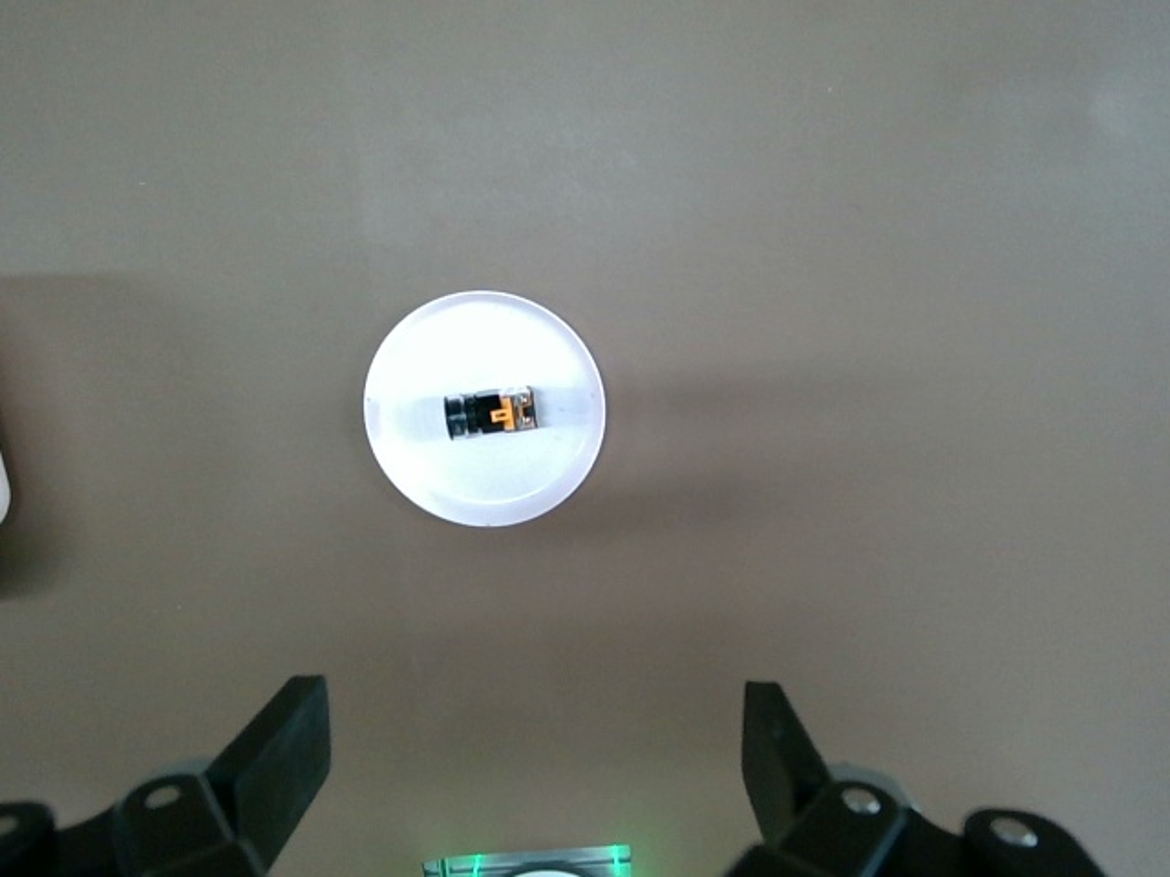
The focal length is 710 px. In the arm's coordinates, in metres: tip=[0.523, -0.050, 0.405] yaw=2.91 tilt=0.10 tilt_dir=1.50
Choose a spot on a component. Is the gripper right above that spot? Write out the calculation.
Component: pixel (485, 412)
Going straight down, the gripper lands at: (561, 407)
Offset right in the image: about -0.055 m
Offset up in the image: about 0.003 m
Image right, in the arm's axes = (cos(yaw), sin(yaw)) = (cos(2.91), sin(2.91)) = (-0.973, 0.230)
Image up, in the arm's axes = (-sin(yaw), cos(yaw)) = (-0.230, -0.973)
Move = offset right * image right + offset up * image up = -0.055 * (-0.973, 0.230) + 0.003 * (-0.230, -0.973) = (0.053, -0.016) m
Target = tip + move = (0.523, -0.050) + (0.053, -0.016) = (0.576, -0.066) m
Distance to move = sqrt(0.053^2 + (-0.016)^2) = 0.055 m
Lined up (within 0.02 m)? 0.055 >= 0.02, so no
